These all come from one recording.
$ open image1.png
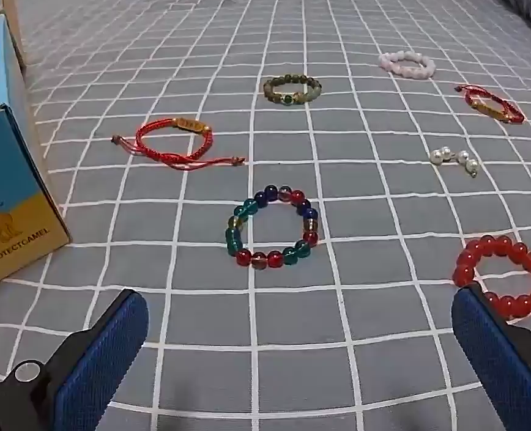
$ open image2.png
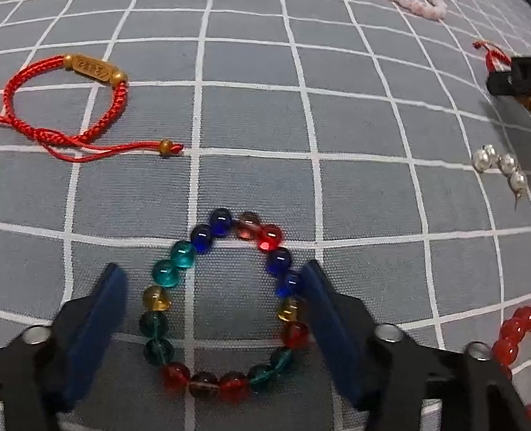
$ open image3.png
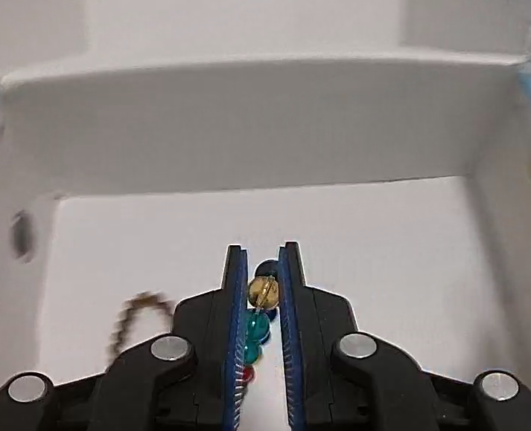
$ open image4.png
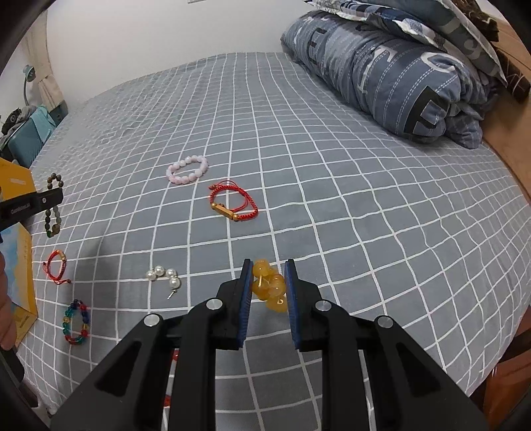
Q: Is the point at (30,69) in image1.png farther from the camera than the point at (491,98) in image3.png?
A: yes
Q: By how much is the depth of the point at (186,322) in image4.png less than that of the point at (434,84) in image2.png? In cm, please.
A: 11.7
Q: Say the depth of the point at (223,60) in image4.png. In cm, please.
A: 73.7
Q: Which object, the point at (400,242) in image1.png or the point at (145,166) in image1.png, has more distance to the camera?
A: point at (145,166) in image1.png
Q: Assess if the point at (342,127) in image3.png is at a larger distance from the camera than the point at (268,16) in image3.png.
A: no
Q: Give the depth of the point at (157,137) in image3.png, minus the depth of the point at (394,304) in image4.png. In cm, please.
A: 10.8
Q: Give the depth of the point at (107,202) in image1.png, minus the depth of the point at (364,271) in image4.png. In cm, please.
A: 6.8
